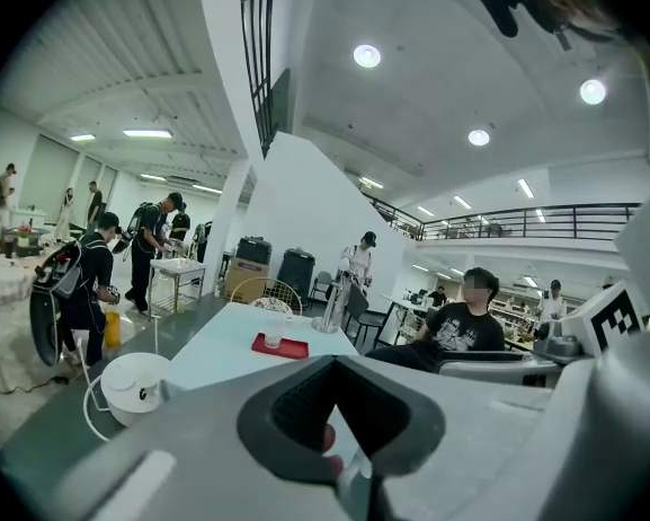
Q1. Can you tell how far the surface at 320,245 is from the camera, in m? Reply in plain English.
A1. From where the picture was taken, the surface at 320,245 is about 3.65 metres away.

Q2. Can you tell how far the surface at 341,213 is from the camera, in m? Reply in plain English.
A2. From where the picture was taken, the surface at 341,213 is about 3.76 metres away.

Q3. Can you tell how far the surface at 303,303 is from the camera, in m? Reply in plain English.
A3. From where the picture was taken, the surface at 303,303 is about 2.95 metres away.

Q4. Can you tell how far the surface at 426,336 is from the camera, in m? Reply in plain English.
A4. From where the picture was taken, the surface at 426,336 is about 1.05 metres away.

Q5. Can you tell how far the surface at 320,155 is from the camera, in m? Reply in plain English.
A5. From where the picture was taken, the surface at 320,155 is about 3.61 metres away.

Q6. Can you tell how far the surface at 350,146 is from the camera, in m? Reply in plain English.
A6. From where the picture was taken, the surface at 350,146 is about 5.90 metres away.

